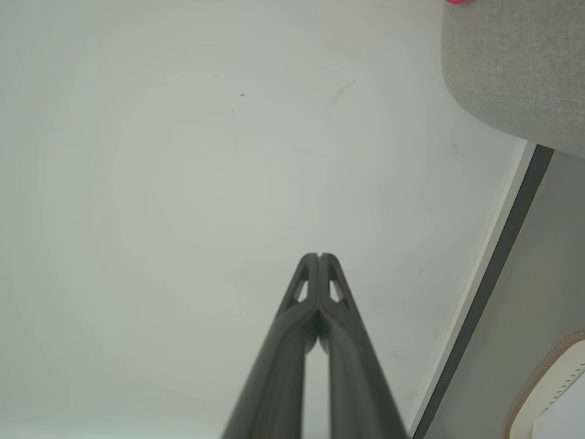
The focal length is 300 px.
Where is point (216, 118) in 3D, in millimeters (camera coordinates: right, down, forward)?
(-132, -174, 548)

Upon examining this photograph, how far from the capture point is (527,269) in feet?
1.93

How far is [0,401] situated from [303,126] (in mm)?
1150

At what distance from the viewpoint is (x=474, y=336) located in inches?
29.35

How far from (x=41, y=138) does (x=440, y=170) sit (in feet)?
2.40

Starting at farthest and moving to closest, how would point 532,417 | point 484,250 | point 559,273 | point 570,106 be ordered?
point 484,250 → point 559,273 → point 532,417 → point 570,106

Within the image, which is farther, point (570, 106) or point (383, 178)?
point (383, 178)

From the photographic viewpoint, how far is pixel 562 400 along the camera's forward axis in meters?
0.35

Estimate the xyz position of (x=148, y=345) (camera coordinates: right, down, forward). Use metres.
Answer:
(-0.365, 0.318, 0.764)

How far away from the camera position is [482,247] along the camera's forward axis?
61.5cm

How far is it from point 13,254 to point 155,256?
302 millimetres

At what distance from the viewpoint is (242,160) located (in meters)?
0.57

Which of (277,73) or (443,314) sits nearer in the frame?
(277,73)

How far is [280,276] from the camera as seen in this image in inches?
26.24

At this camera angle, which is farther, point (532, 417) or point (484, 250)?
point (484, 250)

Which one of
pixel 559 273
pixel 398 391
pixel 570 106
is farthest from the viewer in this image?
pixel 398 391

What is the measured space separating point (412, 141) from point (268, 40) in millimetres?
293

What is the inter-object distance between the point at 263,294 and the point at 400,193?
1.236 feet

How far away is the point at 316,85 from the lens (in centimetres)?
51.6

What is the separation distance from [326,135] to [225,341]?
1.814 ft

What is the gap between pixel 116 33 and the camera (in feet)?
1.65

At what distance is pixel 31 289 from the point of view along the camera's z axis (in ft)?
2.31

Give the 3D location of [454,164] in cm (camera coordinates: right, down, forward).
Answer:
(30.7, -10.6, 55.0)
